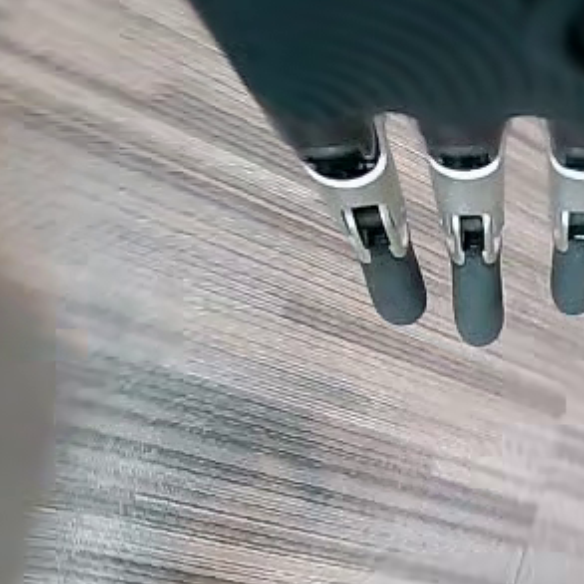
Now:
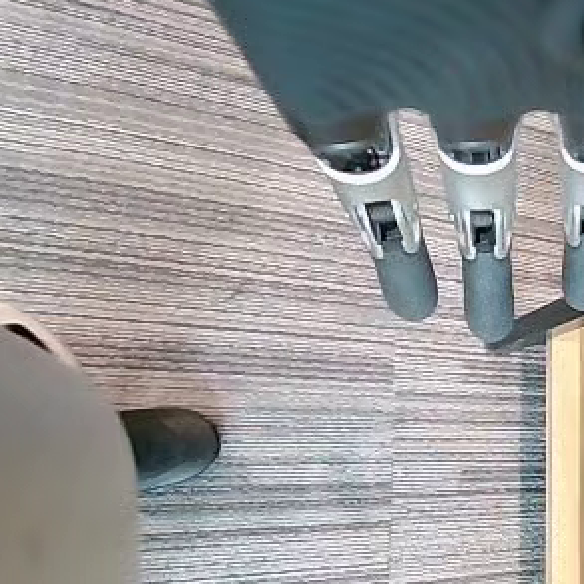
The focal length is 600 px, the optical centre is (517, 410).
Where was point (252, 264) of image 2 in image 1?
hidden
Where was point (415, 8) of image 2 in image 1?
on the gripper
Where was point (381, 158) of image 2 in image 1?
on the gripper
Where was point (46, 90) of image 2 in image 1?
hidden
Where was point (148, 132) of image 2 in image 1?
hidden
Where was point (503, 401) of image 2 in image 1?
out of view
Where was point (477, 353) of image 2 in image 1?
out of view
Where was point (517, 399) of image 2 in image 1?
out of view
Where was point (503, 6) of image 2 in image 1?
on the gripper
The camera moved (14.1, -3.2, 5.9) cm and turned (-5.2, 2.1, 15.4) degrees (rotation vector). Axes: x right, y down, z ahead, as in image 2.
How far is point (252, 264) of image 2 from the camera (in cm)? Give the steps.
Same point in image 1: hidden, so can't triangulate
Depth: about 53.4 cm
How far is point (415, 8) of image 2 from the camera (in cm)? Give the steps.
Same point in image 1: it moves with the camera, so can't triangulate
Depth: about 6.7 cm
